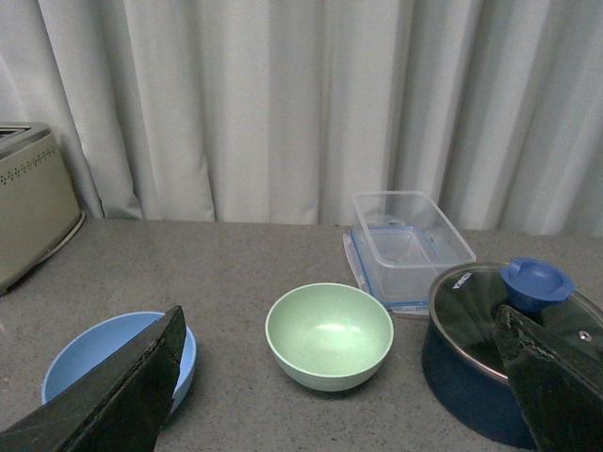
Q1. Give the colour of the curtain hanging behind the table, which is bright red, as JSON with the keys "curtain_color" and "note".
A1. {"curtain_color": "white or pale grey", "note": "The curtain is not bright red."}

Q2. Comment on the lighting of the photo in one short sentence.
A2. The scene is evenly lit with soft light.

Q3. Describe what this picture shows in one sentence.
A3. A grey-brown tabletop in front of a pale curtain holds a blue bowl, a light green bowl, a clear plastic box, a dark blue pot with a blue-knobbed lid and part of a beige appliance, with dark gripper fingers at the lower edges.

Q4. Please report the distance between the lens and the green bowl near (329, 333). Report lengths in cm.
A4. Around 45 cm.

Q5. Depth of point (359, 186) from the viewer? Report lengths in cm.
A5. Around 67 cm.

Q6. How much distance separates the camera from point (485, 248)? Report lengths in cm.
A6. Around 65 cm.

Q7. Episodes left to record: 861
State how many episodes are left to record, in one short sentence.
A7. There are 861 episodes left to record.

